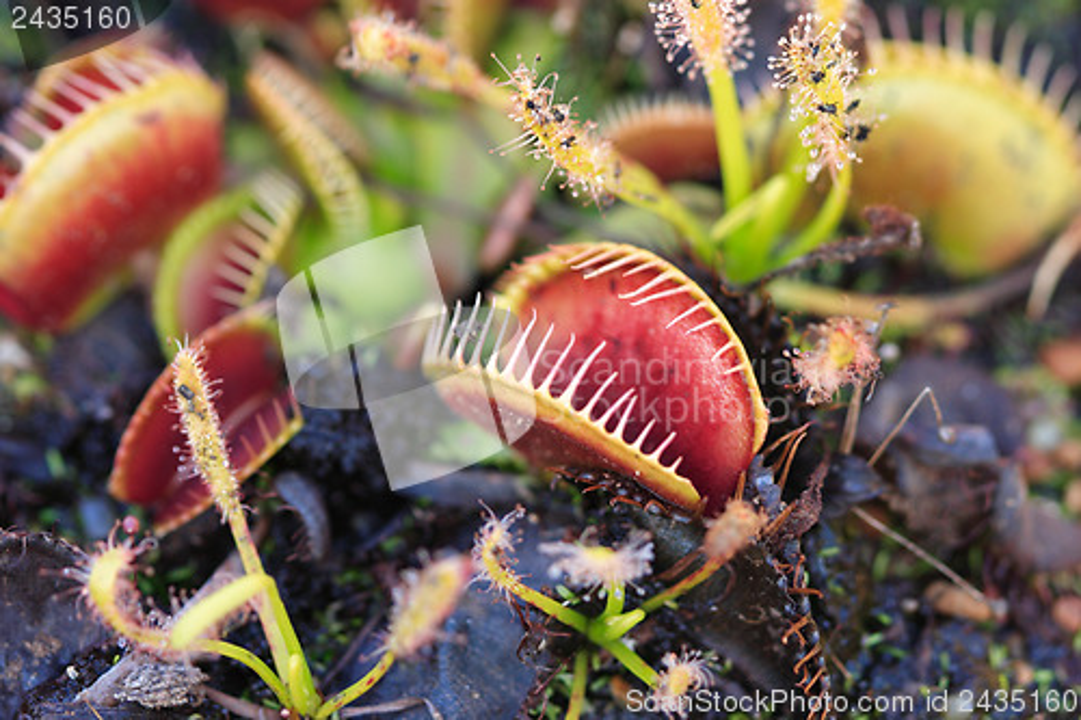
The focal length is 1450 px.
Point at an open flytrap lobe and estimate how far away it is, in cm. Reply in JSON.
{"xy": [610, 372], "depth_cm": 10.1}
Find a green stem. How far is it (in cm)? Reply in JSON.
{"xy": [275, 623], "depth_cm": 9.8}
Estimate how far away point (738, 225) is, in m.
0.114
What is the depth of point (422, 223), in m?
0.129
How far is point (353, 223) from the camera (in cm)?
12.4
